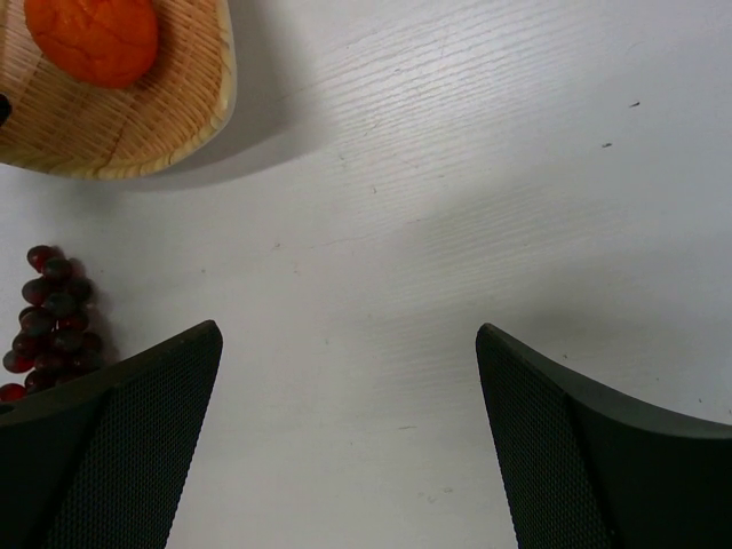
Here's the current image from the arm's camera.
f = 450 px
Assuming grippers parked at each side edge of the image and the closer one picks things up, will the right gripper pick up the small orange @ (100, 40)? no
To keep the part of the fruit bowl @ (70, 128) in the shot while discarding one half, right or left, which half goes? right
